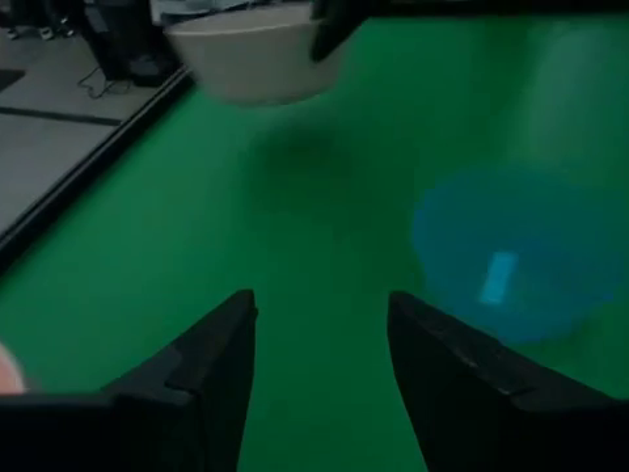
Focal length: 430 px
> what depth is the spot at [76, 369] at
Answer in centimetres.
28.3cm
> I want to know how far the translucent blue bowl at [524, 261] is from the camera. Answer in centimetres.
29.5cm
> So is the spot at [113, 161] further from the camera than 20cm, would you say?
yes
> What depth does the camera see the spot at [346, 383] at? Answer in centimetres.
25.5cm
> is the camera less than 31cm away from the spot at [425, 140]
no
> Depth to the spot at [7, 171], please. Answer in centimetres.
220.1cm
